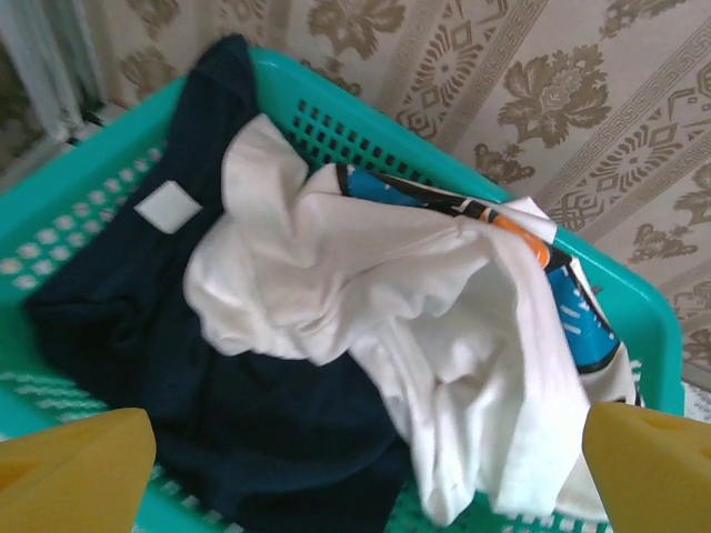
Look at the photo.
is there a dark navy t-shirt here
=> yes
